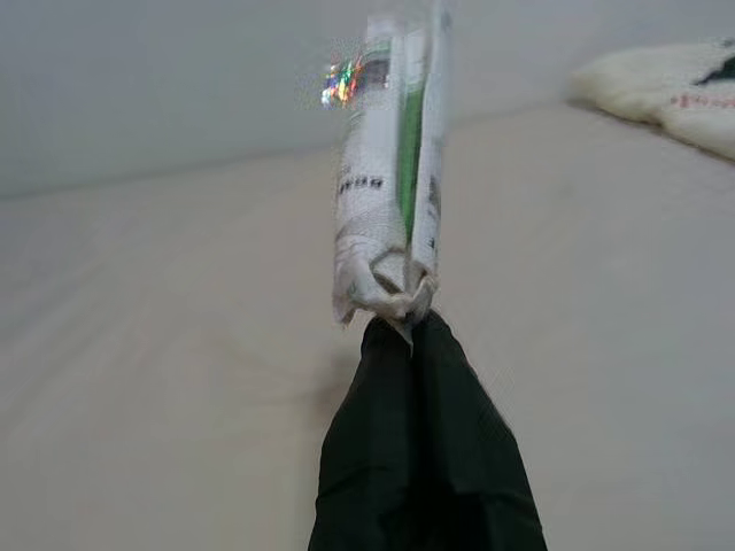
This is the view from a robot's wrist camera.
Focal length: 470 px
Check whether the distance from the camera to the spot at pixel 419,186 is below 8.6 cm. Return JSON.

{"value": false}

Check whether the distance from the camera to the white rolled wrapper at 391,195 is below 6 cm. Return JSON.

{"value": false}

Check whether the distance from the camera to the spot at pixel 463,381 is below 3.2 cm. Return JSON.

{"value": false}

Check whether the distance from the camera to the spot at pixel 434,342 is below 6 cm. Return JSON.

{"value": false}

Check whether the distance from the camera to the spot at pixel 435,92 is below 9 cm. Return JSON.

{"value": false}

